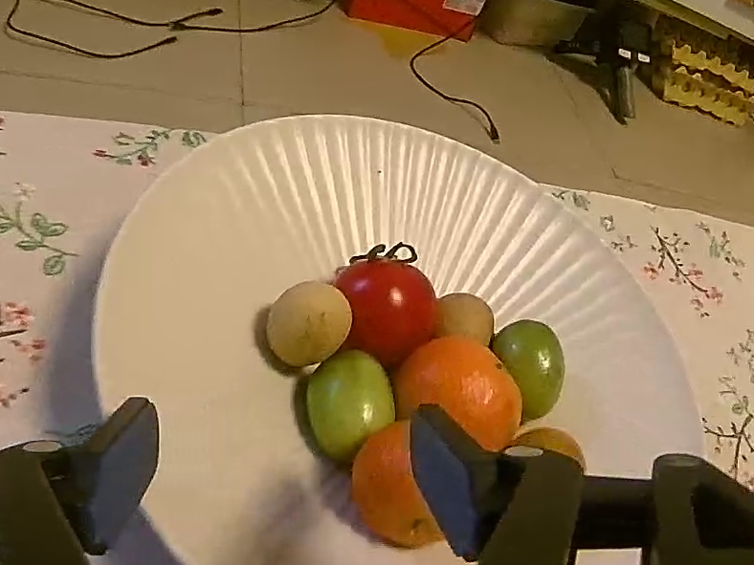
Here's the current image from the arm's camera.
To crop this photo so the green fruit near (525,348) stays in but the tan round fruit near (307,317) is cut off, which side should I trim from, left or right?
left

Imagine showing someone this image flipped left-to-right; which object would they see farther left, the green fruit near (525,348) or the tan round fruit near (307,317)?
the green fruit

